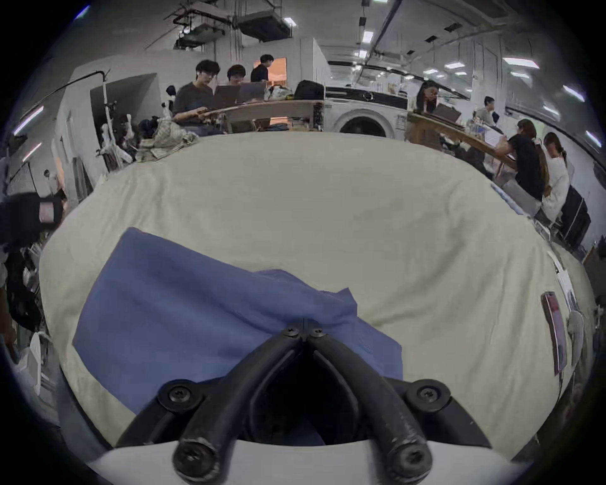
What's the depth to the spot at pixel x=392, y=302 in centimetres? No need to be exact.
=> ~14 centimetres
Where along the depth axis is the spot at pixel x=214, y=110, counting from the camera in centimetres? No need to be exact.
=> ~101 centimetres
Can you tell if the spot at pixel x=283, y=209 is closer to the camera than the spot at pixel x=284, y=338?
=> No
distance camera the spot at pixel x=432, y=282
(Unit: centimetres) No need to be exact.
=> ~15 centimetres
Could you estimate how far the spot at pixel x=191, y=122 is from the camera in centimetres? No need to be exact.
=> ~116 centimetres
